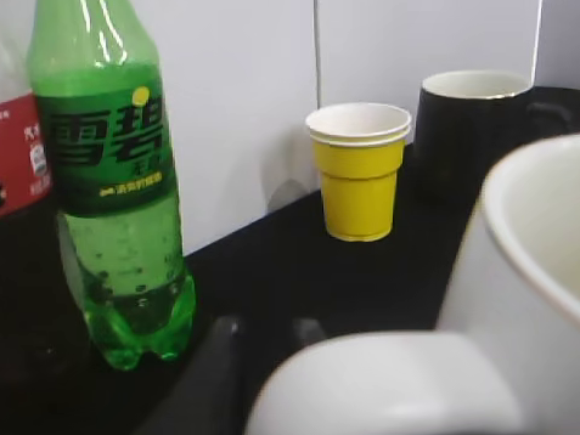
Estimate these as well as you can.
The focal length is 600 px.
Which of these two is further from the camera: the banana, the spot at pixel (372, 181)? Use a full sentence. The camera can't see the banana from here.
What is the distance between the camera and the spot at pixel (371, 100)? Use a full sentence. From where the picture was taken, the spot at pixel (371, 100) is about 53.5cm away.
Give me the direct distance from the spot at pixel (135, 96) to the green soda bottle located at (112, 174). Use a full sentence. Going straight from the spot at pixel (135, 96) to the green soda bottle located at (112, 174) covers 3.6cm.
